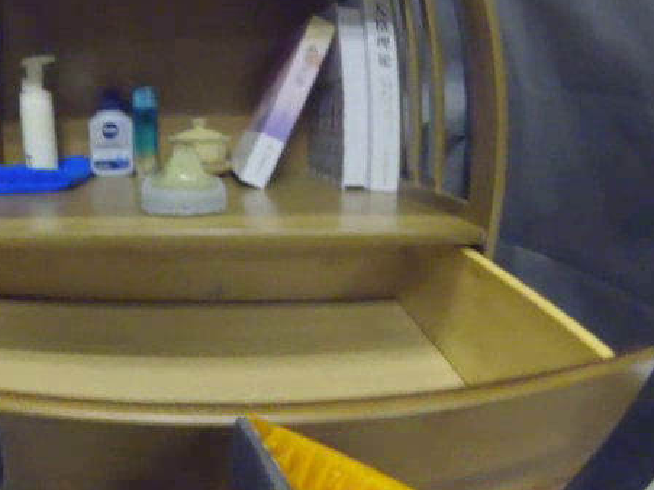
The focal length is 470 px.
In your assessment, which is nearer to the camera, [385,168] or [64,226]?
[64,226]

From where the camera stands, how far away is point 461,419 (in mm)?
167

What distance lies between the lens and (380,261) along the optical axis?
19.64 inches

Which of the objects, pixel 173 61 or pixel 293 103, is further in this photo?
pixel 173 61

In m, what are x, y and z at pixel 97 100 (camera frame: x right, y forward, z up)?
(-0.311, 0.579, 0.243)

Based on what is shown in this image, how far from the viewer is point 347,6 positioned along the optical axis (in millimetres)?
497

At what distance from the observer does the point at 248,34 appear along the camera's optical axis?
0.612m

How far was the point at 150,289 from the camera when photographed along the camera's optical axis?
1.448 ft

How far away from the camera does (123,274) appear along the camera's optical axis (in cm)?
42.7

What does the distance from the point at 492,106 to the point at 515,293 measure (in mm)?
176

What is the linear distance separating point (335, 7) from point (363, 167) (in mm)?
219

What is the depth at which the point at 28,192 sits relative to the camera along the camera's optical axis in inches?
17.66

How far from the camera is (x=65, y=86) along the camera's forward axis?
21.96 inches

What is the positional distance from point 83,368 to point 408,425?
0.271 meters

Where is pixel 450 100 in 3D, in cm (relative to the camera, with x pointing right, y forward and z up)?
(34.2, 109.3, 38.9)

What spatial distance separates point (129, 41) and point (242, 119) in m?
0.210

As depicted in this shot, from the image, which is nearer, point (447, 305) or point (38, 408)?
point (38, 408)

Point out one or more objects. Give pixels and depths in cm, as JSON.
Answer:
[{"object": "slim teal bottle", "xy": [145, 128], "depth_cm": 58.2}, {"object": "white pump bottle", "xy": [38, 113], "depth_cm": 49.7}, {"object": "pale lidded pot", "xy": [183, 181], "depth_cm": 37.1}, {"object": "countertop", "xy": [338, 222], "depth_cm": 39.0}, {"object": "drawer", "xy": [179, 353], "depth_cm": 36.8}, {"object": "blue cloth", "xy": [26, 179], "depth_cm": 45.3}]
